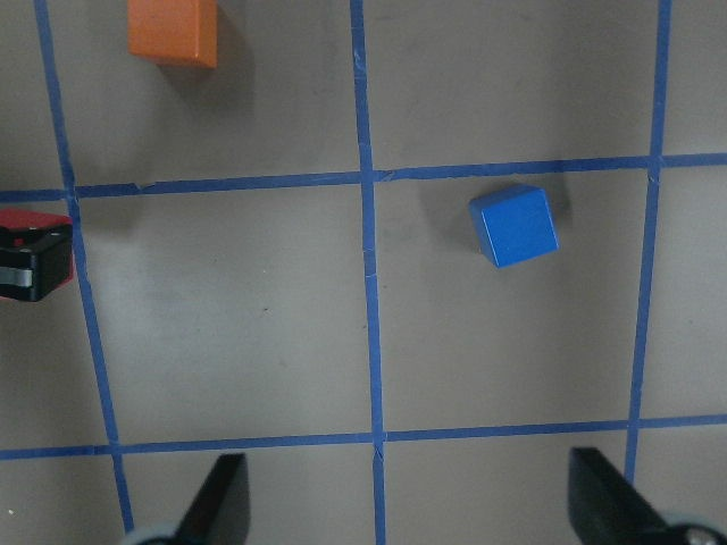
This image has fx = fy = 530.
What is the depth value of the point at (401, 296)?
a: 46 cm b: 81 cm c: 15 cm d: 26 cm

a

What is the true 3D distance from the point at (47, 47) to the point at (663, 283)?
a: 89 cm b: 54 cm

b

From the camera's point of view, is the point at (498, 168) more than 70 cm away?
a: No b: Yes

a

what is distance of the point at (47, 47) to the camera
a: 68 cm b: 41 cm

b

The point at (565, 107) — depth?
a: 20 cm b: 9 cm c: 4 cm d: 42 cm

d

